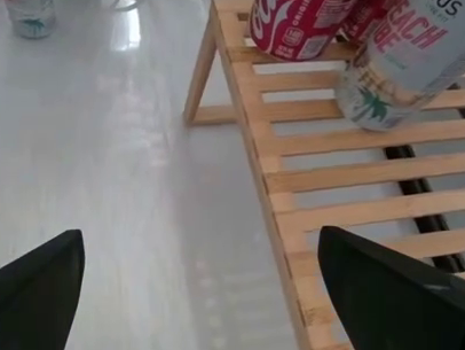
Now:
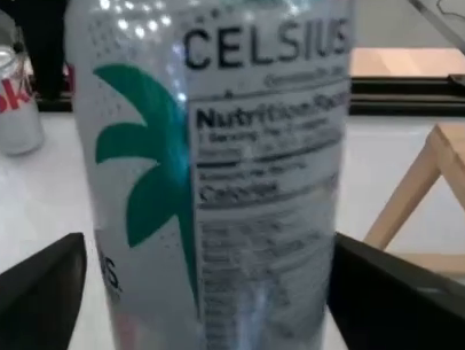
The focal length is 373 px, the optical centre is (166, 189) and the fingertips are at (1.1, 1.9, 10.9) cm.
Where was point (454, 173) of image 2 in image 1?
[219, 38]
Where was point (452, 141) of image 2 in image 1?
[219, 11]
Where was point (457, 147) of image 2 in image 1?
[221, 16]
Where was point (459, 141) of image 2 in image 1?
[224, 12]
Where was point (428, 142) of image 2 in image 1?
[210, 14]
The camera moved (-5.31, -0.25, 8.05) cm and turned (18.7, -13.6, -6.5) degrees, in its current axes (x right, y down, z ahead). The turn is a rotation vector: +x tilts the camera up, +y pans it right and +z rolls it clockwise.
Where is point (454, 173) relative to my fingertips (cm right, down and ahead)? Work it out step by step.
Same point in image 1: (219, 38)
Lens distortion: small
With the camera's turn undone = (219, 38) rotated by (-18.7, 13.6, 6.5) degrees = (318, 174)
Shift in x = 318 - 454 = -136 px
Pixels from centre = 318 - 166 = 152 px
Depth = (focal length * move right - pixels from centre * move ahead) / shift = (373 * (-5.31) - 152 * 8.05) / (-136) = (-1980.63 - 1223.6) / (-136) = -3204.23 / (-136) = 23.6 cm
Right of the camera: about 18.5 cm
Down from the camera: about -1.0 cm
From the fingertips = (right, down, depth) - fingertips = (18.5, -1.0, 23.6) - (1.1, 1.9, 10.9) = (17.4, -2.9, 12.7) cm
Would the fingertips close on that exact spot? no
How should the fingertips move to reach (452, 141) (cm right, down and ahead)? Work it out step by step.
Same point in image 1: (219, 11)
Lens distortion: small
With the camera's turn undone = (219, 11) rotated by (-18.7, 13.6, 6.5) degrees = (318, 150)
Shift in x = 318 - 452 = -134 px
Pixels from centre = 318 - 166 = 152 px
Depth = (focal length * move right - pixels from centre * move ahead) / shift = (373 * (-5.31) - 152 * 8.05) / (-134) = (-1980.63 - 1223.6) / (-134) = -3204.23 / (-134) = 23.9 cm
Right of the camera: about 18.6 cm
Down from the camera: about -3.1 cm
From the fingertips = (right, down, depth) - fingertips = (18.6, -3.1, 23.9) - (1.1, 1.9, 10.9) = (17.5, -5.0, 13.0) cm
Would the fingertips close on that exact spot? no
